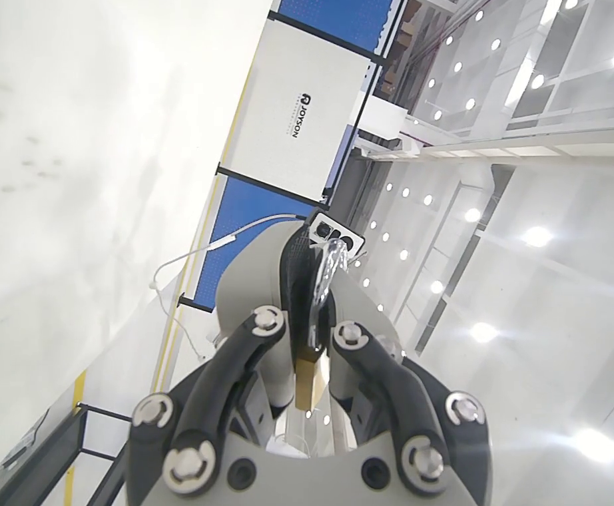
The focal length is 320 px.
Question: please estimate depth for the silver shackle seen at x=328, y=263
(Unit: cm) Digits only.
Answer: 11.8

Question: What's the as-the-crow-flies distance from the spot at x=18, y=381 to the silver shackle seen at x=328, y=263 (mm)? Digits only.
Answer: 302

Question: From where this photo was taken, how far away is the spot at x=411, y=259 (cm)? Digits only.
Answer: 620.3

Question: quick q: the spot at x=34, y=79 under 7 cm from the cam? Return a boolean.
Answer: False

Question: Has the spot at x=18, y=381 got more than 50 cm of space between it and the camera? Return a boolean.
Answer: False

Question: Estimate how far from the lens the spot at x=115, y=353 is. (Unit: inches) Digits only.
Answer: 83.2

